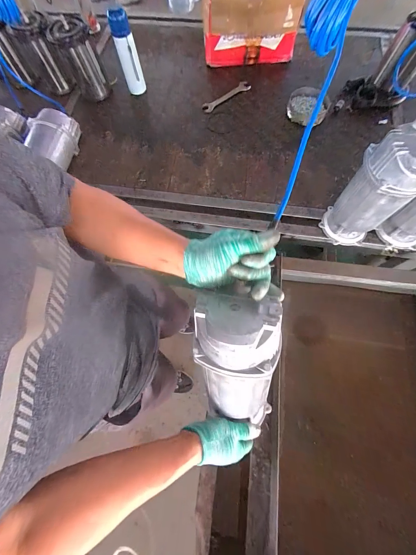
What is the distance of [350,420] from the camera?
72.6 cm

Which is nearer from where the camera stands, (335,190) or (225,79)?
(335,190)

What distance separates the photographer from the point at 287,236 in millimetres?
725

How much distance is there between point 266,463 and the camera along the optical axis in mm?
547

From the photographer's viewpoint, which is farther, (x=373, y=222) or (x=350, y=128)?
(x=350, y=128)

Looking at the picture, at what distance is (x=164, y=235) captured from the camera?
0.35 meters

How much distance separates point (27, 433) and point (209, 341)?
0.20 m

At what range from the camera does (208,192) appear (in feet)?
2.54

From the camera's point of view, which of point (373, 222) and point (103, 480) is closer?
point (103, 480)

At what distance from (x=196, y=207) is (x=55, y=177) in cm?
47.3

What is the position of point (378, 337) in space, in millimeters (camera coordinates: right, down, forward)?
(524, 179, 747)

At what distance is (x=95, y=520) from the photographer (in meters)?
0.31

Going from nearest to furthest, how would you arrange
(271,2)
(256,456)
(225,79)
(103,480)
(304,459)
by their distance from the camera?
(103,480), (256,456), (304,459), (271,2), (225,79)

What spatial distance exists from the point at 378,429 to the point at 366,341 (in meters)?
0.24

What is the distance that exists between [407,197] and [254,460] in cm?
65.7

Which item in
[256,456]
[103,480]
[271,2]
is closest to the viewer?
[103,480]

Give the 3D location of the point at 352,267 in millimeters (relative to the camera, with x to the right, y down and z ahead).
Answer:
(410, -33, 685)

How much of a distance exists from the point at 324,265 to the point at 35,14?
4.277ft

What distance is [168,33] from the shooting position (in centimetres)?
105.8

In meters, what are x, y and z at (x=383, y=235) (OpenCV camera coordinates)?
(0.513, -0.125, 0.700)

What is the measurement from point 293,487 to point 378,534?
19.6 centimetres

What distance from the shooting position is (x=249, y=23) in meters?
0.85

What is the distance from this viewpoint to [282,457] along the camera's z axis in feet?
2.38
